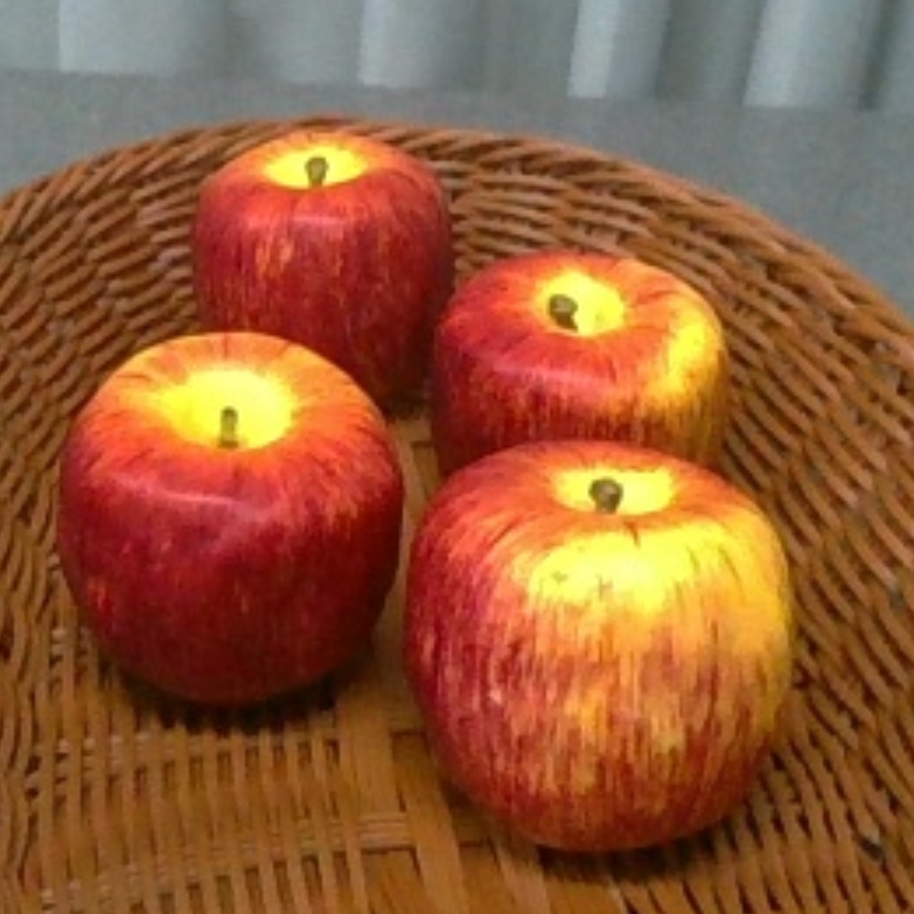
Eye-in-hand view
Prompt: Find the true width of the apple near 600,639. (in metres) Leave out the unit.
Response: 0.07

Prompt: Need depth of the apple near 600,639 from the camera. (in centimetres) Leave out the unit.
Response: 22

